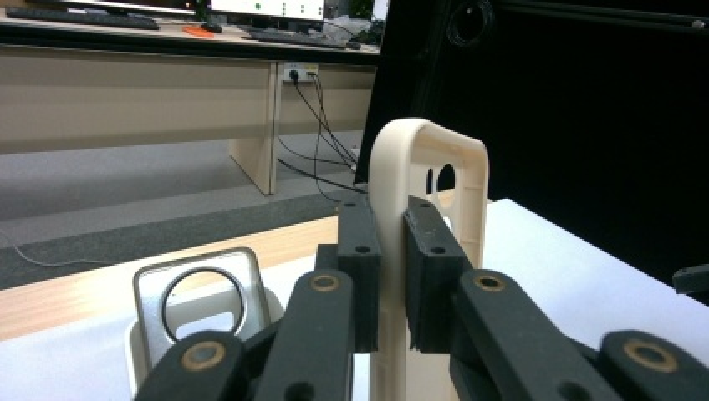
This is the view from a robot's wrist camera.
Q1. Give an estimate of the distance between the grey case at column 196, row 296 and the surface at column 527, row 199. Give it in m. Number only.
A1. 1.20

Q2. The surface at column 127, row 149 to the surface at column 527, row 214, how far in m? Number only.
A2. 2.25

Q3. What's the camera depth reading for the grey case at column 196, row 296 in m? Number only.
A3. 0.25

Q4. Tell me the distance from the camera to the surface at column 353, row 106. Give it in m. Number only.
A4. 1.88

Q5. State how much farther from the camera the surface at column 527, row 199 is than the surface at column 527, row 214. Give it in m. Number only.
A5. 0.58

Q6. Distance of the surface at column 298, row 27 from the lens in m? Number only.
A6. 1.91

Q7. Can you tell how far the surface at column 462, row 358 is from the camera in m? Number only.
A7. 0.07

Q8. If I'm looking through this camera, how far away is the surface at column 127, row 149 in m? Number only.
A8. 2.14

